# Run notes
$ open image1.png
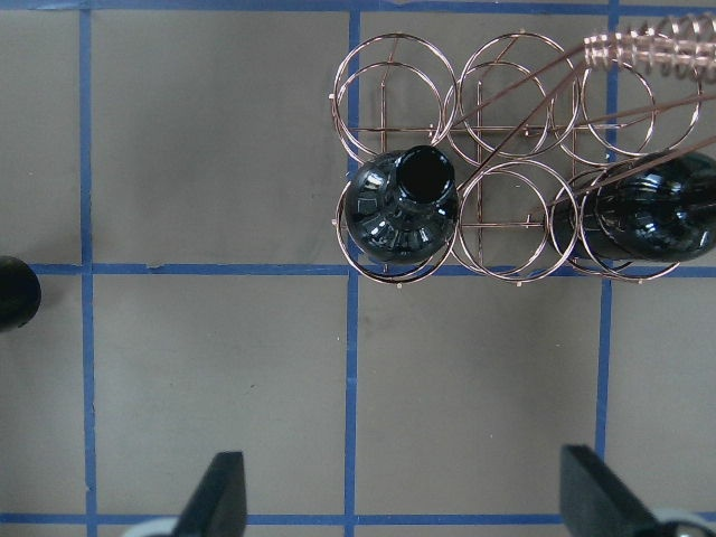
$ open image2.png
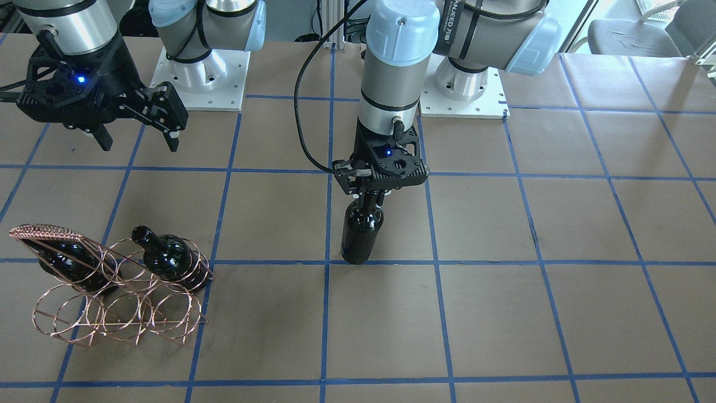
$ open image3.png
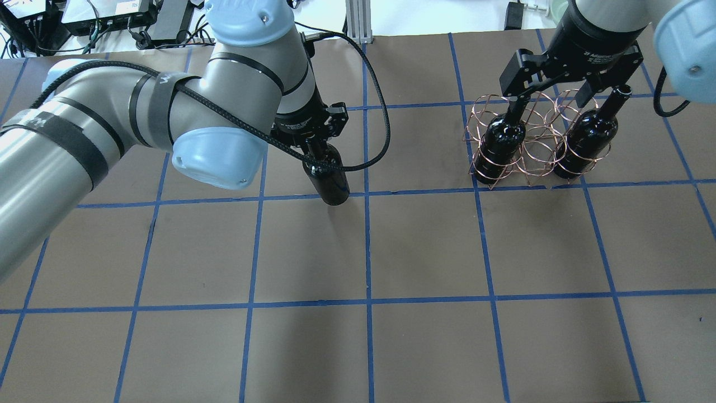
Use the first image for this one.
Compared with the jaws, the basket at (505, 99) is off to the right.
